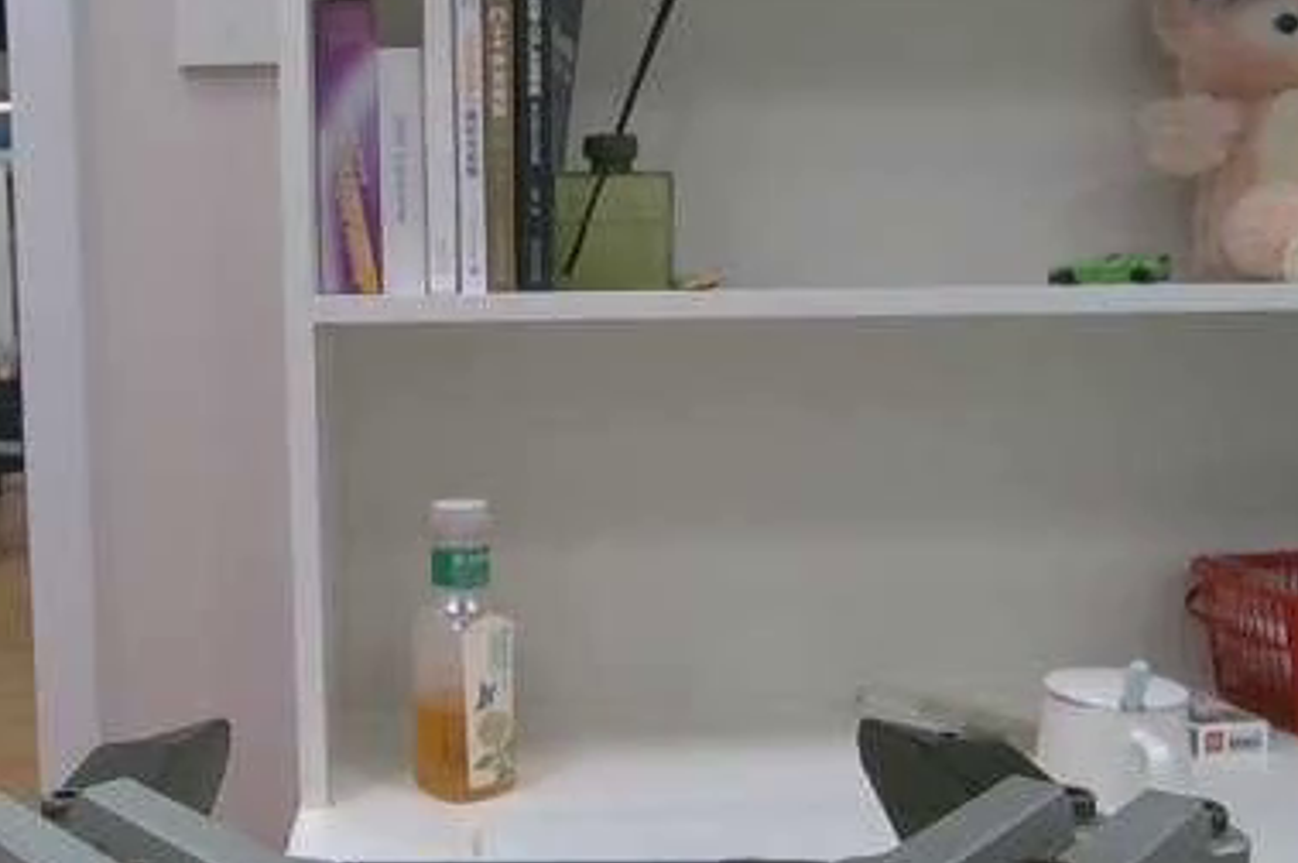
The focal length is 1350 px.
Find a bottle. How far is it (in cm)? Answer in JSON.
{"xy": [460, 642], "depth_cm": 89.8}
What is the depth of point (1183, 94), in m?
1.06
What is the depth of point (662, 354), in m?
1.12
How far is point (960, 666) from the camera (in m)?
1.16
